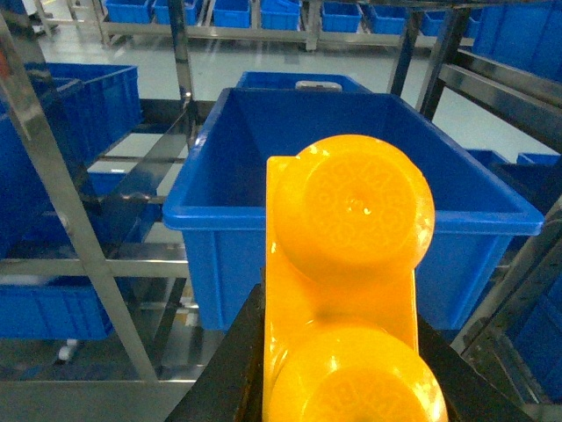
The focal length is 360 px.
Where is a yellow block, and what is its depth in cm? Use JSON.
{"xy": [347, 281], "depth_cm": 6.4}
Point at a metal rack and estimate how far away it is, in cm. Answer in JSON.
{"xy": [65, 201], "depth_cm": 44.1}
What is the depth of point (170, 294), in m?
0.965
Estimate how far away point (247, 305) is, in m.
0.076
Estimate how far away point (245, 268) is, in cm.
35.2
